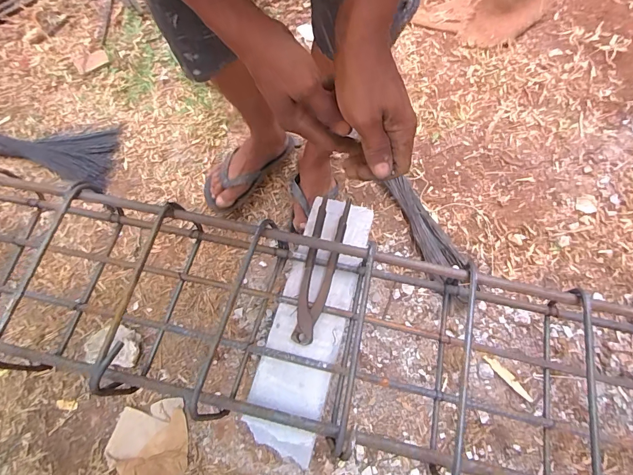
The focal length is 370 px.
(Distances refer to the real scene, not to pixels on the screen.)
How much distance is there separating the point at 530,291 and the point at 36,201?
73.1 cm

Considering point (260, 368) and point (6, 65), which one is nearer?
point (260, 368)

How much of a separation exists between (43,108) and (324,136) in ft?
3.041

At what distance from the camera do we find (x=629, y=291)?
688mm

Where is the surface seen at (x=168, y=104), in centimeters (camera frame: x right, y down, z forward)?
(-37.0, -33.5, 94.3)

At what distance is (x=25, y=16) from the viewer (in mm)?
1033

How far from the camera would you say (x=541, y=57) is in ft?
2.827

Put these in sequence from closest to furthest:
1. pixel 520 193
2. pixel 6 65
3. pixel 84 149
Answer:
pixel 520 193 → pixel 84 149 → pixel 6 65

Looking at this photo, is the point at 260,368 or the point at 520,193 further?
the point at 520,193

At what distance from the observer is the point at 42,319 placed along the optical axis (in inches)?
29.17

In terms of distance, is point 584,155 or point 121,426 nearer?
point 121,426

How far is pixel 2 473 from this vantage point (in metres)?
0.639

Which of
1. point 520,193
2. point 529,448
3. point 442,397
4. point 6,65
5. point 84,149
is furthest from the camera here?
point 6,65

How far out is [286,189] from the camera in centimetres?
83.0

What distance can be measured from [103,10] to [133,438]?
107.8 cm

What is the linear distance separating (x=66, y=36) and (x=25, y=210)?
0.503 metres

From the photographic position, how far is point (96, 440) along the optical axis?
0.644 metres

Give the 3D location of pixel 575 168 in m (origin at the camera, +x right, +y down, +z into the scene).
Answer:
(0.571, -0.153, 0.798)

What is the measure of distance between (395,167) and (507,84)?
72.0 centimetres

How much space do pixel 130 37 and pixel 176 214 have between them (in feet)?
2.570

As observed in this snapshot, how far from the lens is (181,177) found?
0.859 meters

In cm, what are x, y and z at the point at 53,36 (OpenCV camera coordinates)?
(-70.2, -53.6, 101.4)

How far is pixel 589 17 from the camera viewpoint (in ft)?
2.942
